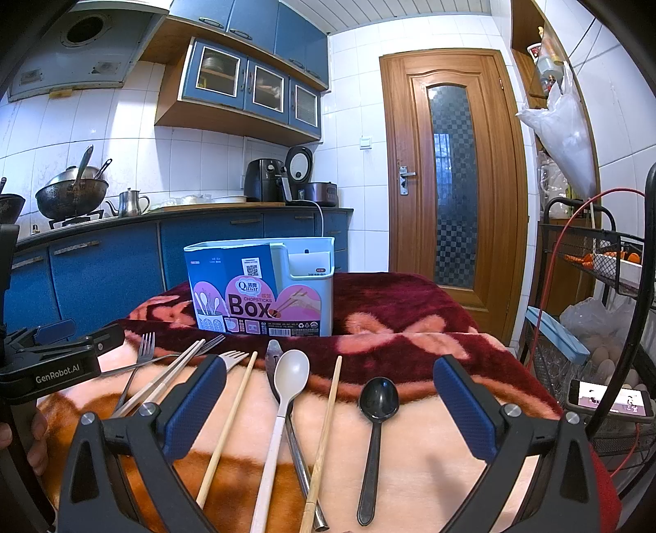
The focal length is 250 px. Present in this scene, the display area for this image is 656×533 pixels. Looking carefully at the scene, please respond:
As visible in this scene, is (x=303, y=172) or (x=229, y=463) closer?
(x=229, y=463)

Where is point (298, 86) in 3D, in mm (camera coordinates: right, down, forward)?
(-202, -1318, 1283)

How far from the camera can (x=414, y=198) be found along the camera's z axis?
1.385 meters

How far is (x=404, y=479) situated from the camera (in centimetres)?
10.5

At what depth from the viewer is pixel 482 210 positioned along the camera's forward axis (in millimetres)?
1203

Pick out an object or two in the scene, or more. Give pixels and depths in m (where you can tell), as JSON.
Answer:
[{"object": "black spoon", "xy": [377, 402], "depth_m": 0.164}, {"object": "wire rack", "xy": [595, 287]}, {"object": "phone", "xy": [629, 402]}, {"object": "white spoon", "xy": [287, 386], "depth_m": 0.183}, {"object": "steel utensil", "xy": [299, 465], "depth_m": 0.115}, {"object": "wooden door", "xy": [451, 181], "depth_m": 1.251}]

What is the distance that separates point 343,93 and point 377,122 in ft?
1.263

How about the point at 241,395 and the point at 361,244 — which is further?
the point at 361,244

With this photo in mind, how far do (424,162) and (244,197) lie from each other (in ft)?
3.445

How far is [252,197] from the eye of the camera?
1280 millimetres

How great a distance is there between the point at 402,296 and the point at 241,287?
0.878ft

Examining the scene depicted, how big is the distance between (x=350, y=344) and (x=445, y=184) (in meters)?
1.369

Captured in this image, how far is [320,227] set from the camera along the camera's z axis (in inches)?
54.88

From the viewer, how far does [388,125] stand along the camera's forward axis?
133.4 centimetres

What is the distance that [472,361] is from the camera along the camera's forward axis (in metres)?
0.215

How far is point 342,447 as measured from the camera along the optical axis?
0.443 feet

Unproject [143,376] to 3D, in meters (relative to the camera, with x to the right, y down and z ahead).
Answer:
(-0.187, 0.093, 0.191)

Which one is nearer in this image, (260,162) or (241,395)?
(241,395)
